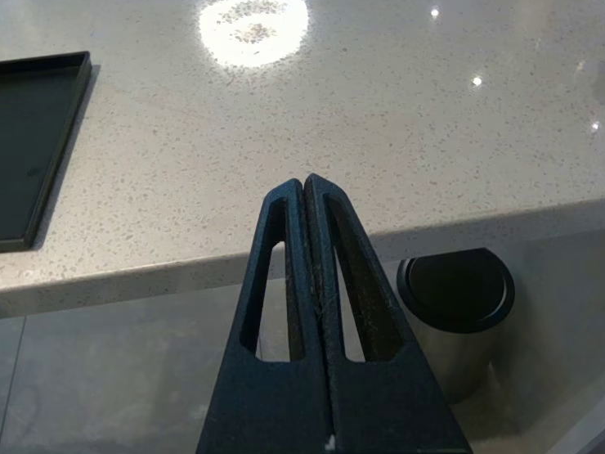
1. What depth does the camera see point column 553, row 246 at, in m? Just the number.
0.831
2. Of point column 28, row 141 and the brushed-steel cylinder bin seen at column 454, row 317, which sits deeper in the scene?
brushed-steel cylinder bin seen at column 454, row 317
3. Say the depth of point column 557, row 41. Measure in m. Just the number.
0.500
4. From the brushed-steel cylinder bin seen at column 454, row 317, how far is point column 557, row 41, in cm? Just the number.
51.4
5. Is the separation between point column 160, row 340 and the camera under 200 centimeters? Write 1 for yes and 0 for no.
1
